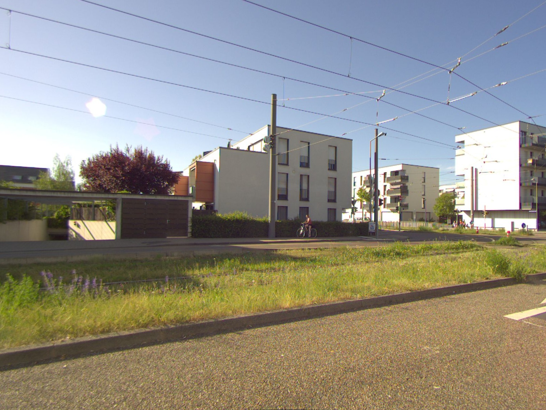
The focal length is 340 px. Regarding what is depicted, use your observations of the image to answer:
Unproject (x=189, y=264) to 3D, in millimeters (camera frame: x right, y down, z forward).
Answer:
(-2377, 1646, 9753)

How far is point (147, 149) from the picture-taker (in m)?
28.6

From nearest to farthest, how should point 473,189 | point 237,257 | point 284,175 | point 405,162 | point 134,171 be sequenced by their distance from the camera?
point 237,257
point 134,171
point 284,175
point 473,189
point 405,162

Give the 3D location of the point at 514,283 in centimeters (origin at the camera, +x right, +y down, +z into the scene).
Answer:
(519, 162, 698)

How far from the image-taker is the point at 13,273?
8113 mm

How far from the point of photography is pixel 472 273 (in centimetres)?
722

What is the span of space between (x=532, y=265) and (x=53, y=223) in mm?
41352

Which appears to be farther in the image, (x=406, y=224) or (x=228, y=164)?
(x=406, y=224)

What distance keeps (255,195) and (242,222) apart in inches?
202

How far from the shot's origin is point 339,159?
32.6 meters

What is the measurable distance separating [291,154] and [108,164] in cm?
1490

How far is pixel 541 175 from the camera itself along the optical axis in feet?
176

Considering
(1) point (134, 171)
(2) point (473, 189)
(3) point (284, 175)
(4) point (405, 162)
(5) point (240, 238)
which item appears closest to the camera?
(5) point (240, 238)

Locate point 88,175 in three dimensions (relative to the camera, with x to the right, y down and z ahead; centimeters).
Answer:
(-1646, -253, 3090)

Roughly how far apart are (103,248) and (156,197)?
732 centimetres

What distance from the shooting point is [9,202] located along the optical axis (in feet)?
79.4

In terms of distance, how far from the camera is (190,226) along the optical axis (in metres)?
21.8

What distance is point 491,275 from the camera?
7.16 metres

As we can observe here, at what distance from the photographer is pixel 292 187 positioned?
29892mm

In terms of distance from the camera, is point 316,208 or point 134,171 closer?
point 134,171

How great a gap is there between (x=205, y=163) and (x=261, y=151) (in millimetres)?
4744

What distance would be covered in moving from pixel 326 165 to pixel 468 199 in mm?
38929

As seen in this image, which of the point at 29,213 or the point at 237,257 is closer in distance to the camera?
the point at 237,257
